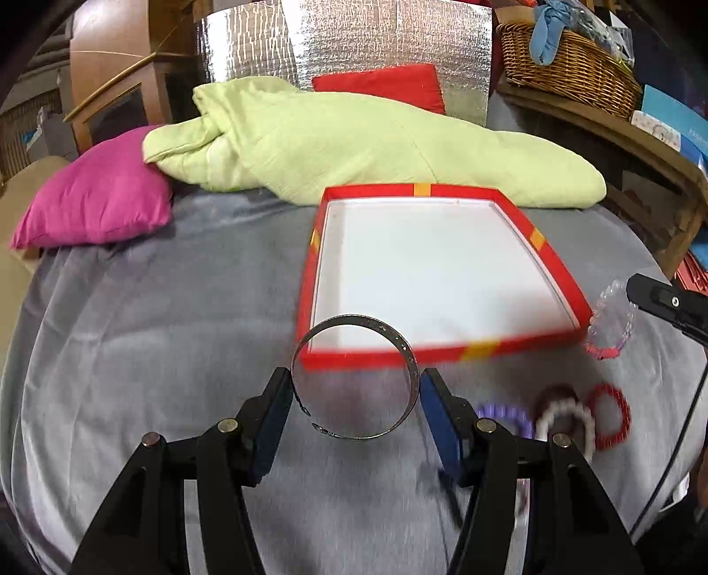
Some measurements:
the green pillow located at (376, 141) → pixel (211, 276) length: 11.3 inches.
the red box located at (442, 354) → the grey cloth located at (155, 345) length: 10.8 inches.
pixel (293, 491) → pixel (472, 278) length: 9.7 inches.
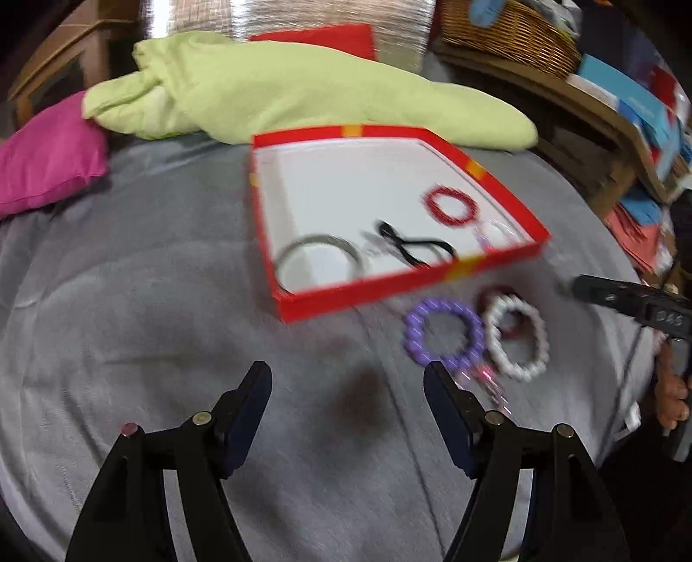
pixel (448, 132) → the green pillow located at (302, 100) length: 9.8 inches.
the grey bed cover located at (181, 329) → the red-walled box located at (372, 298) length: 5.4 inches.
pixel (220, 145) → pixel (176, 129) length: 3.3 inches.
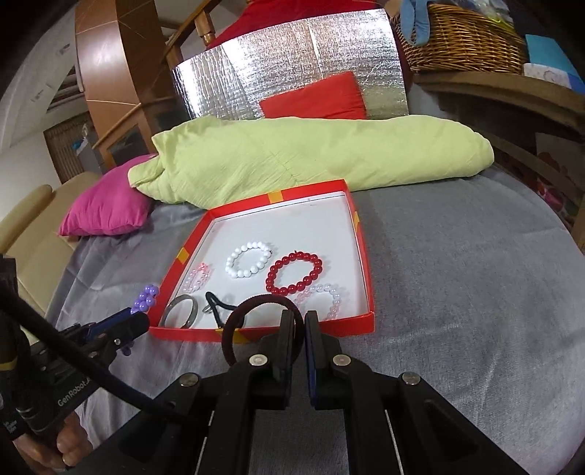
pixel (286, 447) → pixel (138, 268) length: 17.7 inches.
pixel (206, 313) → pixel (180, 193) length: 12.7 inches.
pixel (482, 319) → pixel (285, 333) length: 7.4 inches.
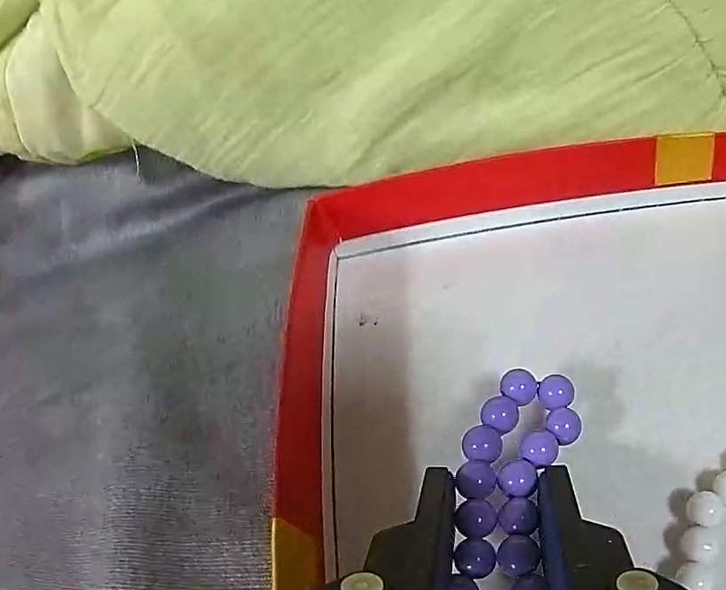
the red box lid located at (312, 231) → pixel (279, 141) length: 2.6 inches.
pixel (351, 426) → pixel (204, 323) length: 3.5 inches.
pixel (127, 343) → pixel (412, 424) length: 5.6 inches.
